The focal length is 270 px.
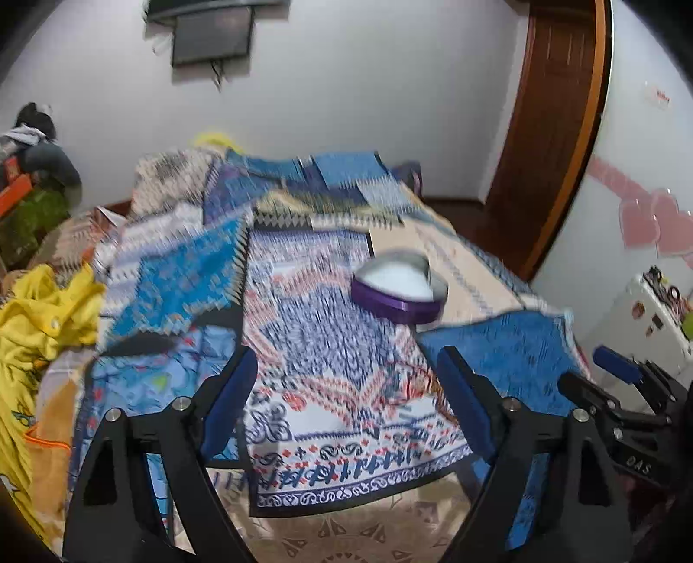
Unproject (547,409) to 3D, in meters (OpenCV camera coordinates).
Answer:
(0.193, 0.126, 0.180)

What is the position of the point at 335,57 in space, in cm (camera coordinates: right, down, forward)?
(-6.7, -118.9, 105.8)

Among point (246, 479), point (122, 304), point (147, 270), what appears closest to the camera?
point (246, 479)

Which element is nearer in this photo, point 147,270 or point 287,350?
point 287,350

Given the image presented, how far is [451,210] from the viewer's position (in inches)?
78.75

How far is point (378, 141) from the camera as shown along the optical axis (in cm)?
149.3

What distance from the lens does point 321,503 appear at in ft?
0.375

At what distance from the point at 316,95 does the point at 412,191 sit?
78.8 centimetres

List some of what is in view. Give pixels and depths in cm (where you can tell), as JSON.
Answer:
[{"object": "bed", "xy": [173, 277], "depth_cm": 26.8}, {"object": "purple heart-shaped box", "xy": [400, 290]}]

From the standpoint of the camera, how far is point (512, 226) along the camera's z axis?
1.788 m

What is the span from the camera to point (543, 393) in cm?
19.3

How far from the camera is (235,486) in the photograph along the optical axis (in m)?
0.114

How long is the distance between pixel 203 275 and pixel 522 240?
208.7cm

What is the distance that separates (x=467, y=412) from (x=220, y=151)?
2.784ft

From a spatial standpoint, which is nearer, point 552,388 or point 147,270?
point 552,388

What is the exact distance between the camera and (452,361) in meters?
0.095

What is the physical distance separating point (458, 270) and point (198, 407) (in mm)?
354

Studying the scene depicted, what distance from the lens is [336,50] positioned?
1.030 metres
